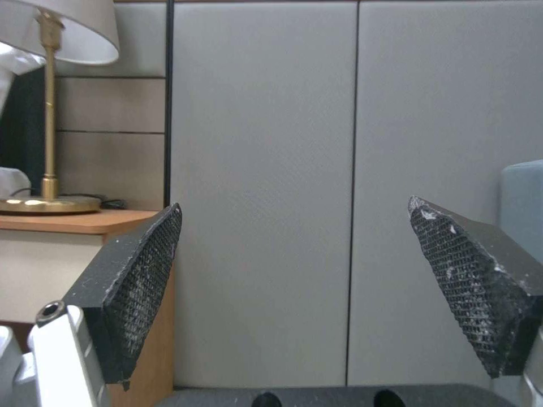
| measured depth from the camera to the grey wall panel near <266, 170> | 86 cm |
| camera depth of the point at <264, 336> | 86 cm |
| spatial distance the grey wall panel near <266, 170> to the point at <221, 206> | 16 cm |
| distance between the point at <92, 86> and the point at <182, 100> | 29 cm |
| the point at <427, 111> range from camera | 80 cm |
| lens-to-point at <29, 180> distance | 84 cm |
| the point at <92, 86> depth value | 87 cm |
